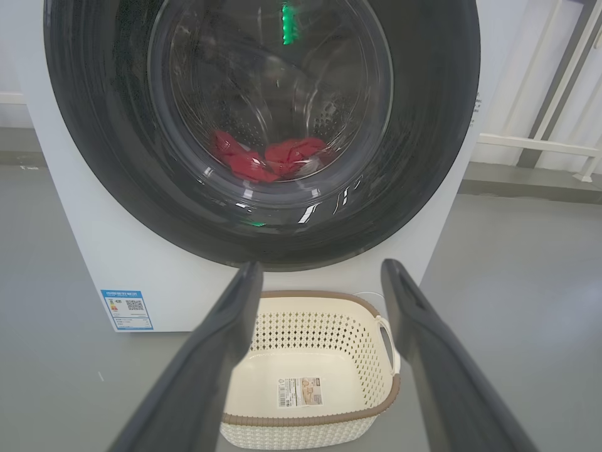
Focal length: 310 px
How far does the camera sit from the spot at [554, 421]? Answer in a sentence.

The range from the camera to the spot at [554, 421] is 0.538 m.

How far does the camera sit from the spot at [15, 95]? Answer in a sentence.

The range from the camera to the spot at [15, 95] is 1.018 m.

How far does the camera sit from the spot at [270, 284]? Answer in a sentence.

The range from the camera to the spot at [270, 284] is 0.550 m.

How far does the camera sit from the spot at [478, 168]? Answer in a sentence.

The range from the camera to the spot at [478, 168] is 1.381 m.

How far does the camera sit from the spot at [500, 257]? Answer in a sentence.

The range from the camera to the spot at [500, 257] is 1.012 m.

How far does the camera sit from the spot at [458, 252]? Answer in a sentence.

The range from the camera to the spot at [458, 252] is 1.008 m.

